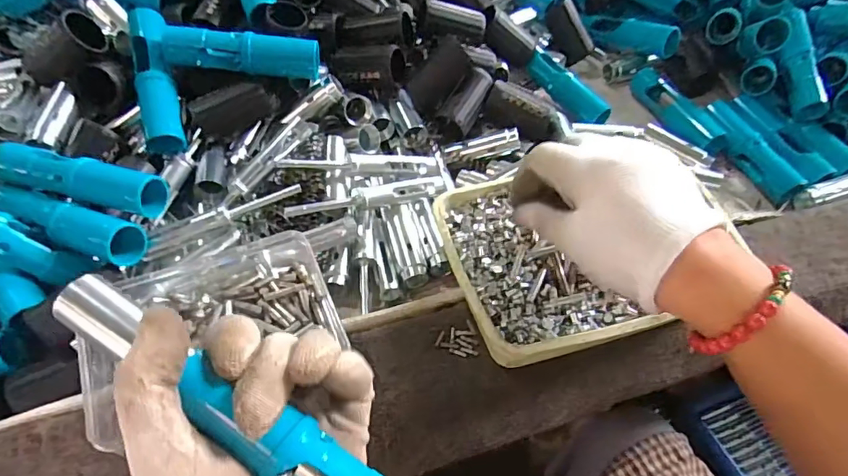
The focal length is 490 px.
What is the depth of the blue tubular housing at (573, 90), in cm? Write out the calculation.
Opposite edges: (530, 60), (604, 123)
True span ≈ 10.0 cm
Span in the image = √((604 - 530)² + (123 - 60)²) = 97 px
Distance from the camera = focal length · true span / span in the image = 490 · 10.0 / 97 = 50.5 cm
